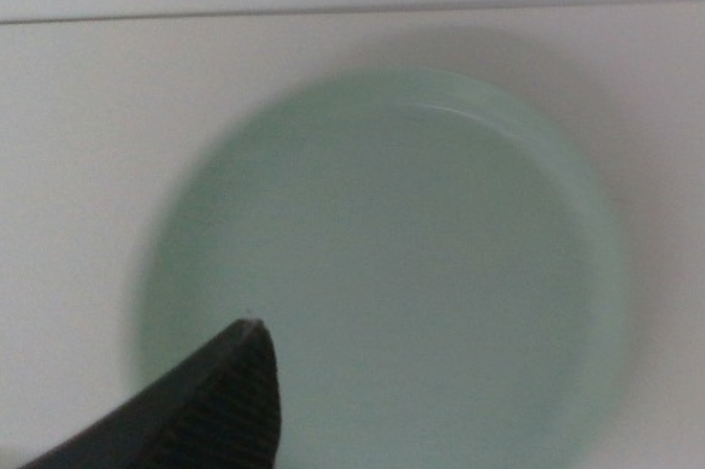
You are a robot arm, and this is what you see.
Operator: Right or left: which way to slide the gripper toward the green bowl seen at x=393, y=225?
Robot: left
Operator: How far does the hand have to reach forward to get level with the green bowl? Round it. Say it as you would aloud.
Robot: eighteen centimetres
